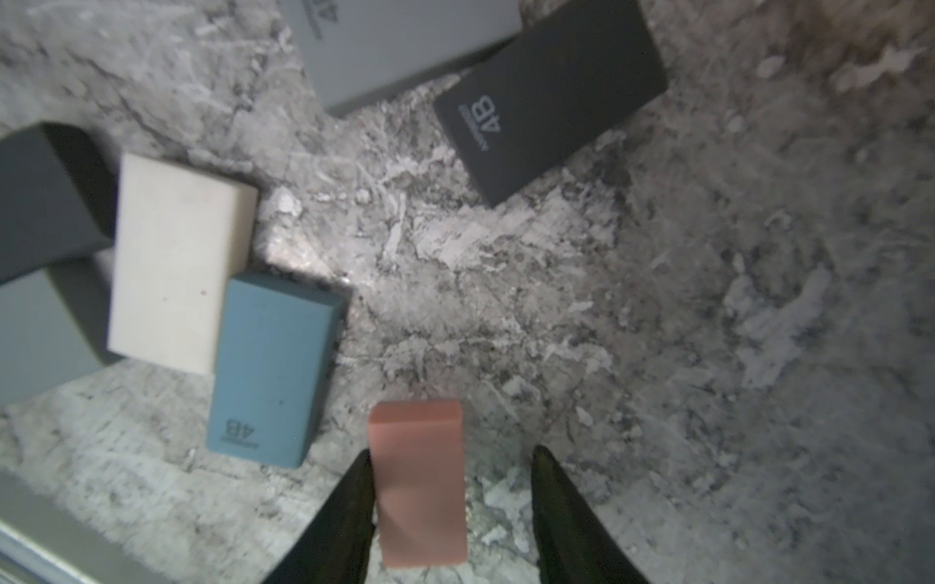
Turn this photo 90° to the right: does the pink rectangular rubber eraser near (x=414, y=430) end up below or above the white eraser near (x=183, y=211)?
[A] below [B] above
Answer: A
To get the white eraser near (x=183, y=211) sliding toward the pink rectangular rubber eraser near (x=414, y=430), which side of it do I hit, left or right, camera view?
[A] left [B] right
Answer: A
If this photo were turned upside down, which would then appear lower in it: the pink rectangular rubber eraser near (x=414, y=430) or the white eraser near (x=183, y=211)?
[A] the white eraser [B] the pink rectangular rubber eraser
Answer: A
